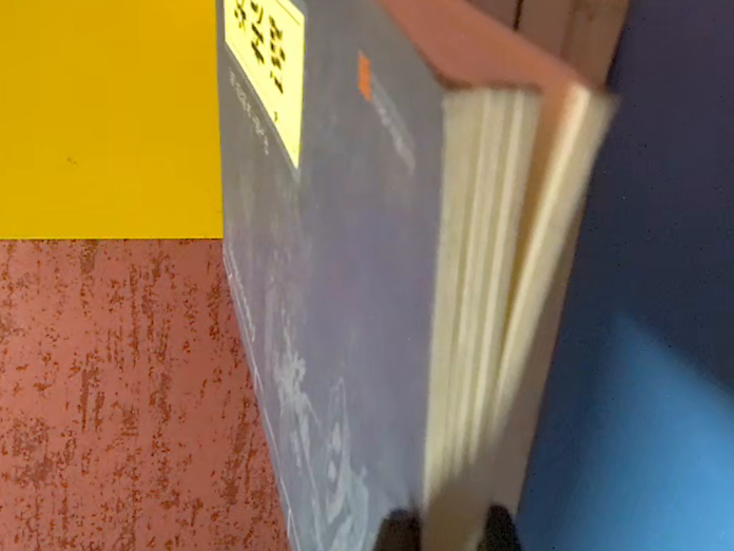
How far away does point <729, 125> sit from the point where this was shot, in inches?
3.9 inches.
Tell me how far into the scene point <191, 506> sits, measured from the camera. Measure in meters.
0.793 meters.
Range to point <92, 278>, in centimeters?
66.2 centimeters.
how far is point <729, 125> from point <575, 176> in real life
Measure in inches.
1.6 inches.
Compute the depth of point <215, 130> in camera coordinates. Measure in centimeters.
29.2 centimeters.
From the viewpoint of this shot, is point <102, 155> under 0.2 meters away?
No.
